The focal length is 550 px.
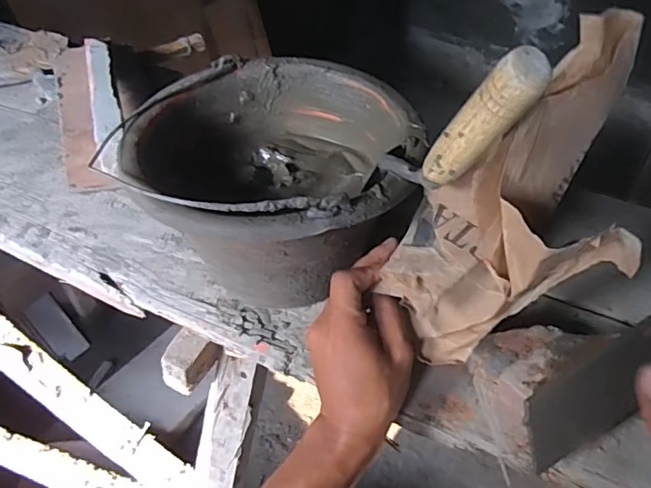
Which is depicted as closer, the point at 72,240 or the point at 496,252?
the point at 496,252

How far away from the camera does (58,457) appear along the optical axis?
0.863m

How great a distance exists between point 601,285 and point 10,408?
1427 millimetres

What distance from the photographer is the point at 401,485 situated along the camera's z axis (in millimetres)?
1561

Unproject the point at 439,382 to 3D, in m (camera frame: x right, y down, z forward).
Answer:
(0.102, 0.124, 0.486)

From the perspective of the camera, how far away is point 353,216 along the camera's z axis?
15.81 inches

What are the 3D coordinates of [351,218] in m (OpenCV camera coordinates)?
(0.019, -0.019, 0.401)

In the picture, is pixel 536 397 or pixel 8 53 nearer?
pixel 536 397

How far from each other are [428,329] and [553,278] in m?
0.102

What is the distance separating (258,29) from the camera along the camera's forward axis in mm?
2064

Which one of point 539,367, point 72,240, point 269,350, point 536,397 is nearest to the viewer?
point 536,397

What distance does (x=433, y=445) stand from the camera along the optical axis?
1.678m

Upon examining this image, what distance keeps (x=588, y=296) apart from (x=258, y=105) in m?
0.391

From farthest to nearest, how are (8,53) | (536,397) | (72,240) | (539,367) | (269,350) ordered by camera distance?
(8,53), (72,240), (269,350), (539,367), (536,397)

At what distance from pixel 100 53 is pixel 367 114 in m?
0.423

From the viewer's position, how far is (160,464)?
740mm

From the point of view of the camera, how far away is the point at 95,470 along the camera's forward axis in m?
0.804

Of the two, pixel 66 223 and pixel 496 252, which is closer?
pixel 496 252

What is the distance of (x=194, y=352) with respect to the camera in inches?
21.76

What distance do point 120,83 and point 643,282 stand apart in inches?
28.19

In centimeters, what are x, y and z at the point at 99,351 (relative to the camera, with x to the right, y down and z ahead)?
(-79.6, 37.7, 192.0)

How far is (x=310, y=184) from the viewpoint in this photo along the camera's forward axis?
0.534 metres

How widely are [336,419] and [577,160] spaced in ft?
0.923
